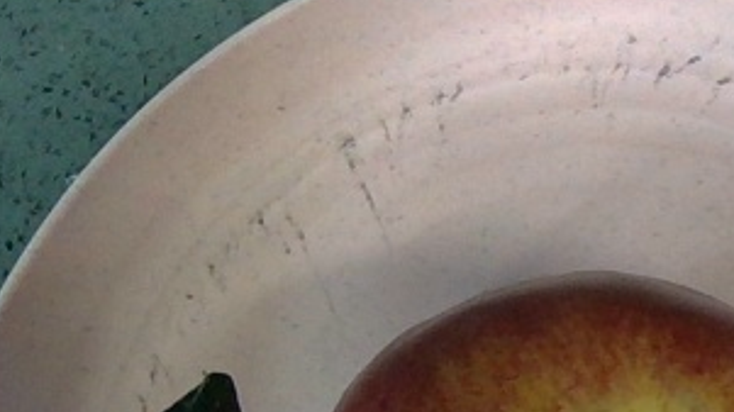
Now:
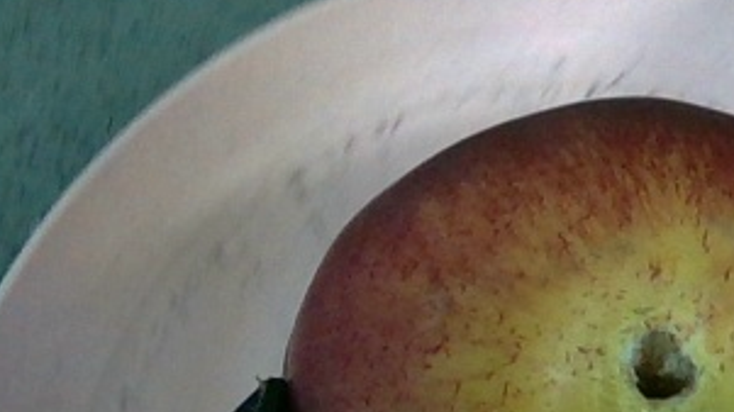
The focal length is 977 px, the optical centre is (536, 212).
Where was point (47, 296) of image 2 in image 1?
[80, 253]
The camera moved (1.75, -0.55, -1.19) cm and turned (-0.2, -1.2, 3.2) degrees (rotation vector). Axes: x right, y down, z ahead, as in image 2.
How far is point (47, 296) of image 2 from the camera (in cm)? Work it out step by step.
In image 1: (80, 253)
Lens distortion: small
Without the rotation = (80, 253) rotated by (0.2, 1.2, -3.2) degrees = (108, 274)
Disparity in x = 108 - 47 = 61 px
Pixels from centre = 108 - 536 = -428 px
Depth = (focal length * move right - pixels from centre * move ahead) / disparity = (977 * 1.75 - (-428) * (-1.19)) / 61 = (1709.75 - 509.32) / 61 = 1200.43 / 61 = 19.7 cm
